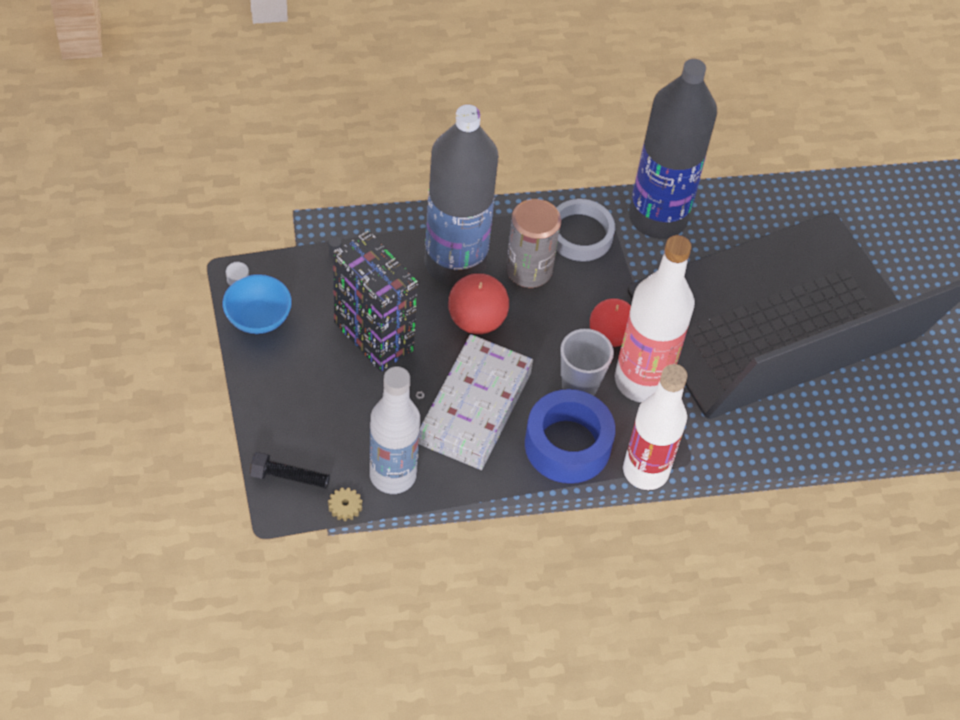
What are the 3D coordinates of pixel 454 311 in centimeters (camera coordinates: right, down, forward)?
(-3.4, -6.5, 228.2)

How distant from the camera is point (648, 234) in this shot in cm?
243.0

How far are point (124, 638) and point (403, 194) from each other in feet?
3.462

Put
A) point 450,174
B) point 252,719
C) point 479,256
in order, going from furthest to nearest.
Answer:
point 252,719
point 479,256
point 450,174

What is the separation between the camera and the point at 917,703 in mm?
2836

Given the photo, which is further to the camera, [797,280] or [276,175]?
[276,175]

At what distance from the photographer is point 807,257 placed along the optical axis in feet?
7.923

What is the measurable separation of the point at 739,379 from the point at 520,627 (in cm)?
89.0

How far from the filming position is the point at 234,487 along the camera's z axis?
9.765ft

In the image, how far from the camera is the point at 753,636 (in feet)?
9.461

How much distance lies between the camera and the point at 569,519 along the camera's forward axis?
2.984 metres

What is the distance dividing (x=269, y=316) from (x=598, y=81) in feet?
4.757

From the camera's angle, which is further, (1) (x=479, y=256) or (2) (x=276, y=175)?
(2) (x=276, y=175)

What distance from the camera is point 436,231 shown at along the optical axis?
89.74 inches

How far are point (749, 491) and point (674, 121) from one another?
1.636 feet

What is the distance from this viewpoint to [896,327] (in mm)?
2226

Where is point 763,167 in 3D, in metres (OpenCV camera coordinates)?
(0.578, -0.392, 3.453)

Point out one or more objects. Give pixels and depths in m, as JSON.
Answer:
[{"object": "bottle", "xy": [656, 324], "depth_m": 2.125}]
